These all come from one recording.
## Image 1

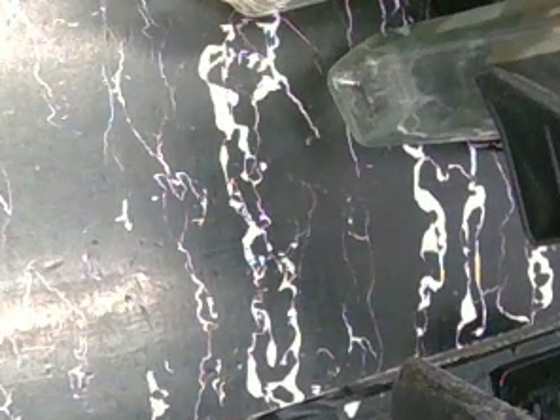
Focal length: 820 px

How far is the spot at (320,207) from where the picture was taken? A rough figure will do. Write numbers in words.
Fifty centimetres
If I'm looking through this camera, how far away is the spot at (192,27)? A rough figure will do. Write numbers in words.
Forty-five centimetres
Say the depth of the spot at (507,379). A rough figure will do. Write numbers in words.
Sixty centimetres
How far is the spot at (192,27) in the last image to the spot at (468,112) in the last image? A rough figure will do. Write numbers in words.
Fifteen centimetres
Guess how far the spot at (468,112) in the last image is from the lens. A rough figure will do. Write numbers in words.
Forty-two centimetres
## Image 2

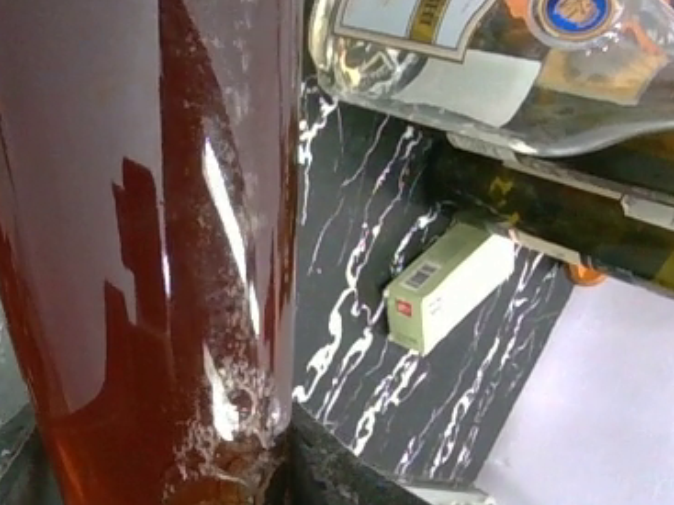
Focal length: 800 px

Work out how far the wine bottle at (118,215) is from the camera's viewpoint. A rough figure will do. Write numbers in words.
Nine centimetres
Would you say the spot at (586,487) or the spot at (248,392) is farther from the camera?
The spot at (586,487)
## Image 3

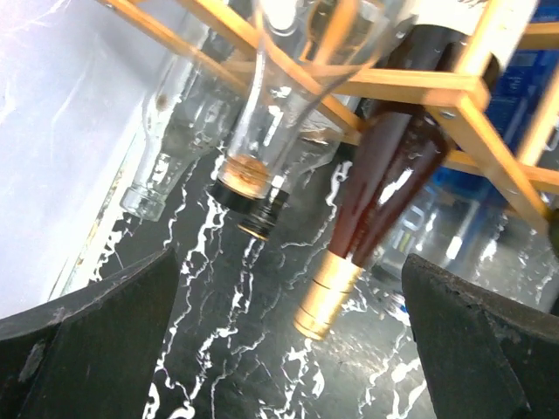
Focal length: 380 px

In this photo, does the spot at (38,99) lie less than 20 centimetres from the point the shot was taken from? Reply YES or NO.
NO
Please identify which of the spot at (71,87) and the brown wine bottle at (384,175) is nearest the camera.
The brown wine bottle at (384,175)
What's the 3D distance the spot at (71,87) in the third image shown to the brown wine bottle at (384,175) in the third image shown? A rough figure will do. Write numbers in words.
Twenty-eight centimetres
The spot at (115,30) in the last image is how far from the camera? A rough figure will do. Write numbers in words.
Thirty-six centimetres
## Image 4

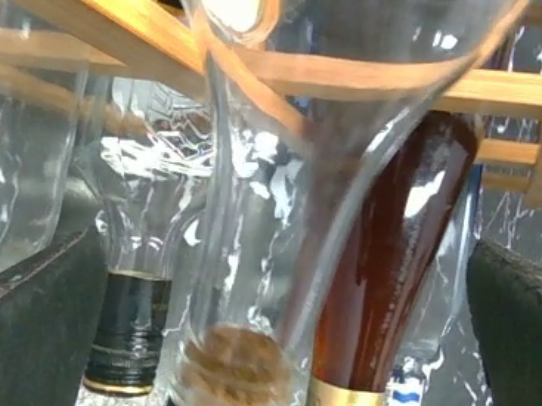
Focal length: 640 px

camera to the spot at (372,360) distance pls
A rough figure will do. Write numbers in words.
Twenty-four centimetres
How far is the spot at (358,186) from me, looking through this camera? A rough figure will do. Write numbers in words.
Sixteen centimetres
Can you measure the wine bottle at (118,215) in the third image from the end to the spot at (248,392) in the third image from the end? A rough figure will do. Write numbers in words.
Three centimetres
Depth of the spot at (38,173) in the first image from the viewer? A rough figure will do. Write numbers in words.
Forty centimetres
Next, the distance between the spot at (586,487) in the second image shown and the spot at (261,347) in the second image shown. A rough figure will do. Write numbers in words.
Eighty-four centimetres
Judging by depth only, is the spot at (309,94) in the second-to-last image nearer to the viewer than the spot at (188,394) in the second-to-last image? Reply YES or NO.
YES
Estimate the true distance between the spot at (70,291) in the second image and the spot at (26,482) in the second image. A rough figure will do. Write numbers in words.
Three centimetres
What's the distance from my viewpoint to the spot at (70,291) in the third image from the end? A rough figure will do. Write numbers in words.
Nine centimetres
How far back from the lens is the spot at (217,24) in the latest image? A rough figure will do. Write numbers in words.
Fourteen centimetres
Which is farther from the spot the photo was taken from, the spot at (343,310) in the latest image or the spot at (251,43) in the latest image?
The spot at (343,310) in the latest image
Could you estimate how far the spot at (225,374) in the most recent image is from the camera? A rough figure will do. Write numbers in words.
Fifteen centimetres
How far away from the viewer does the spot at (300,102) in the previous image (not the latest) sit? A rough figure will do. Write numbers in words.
Twenty centimetres
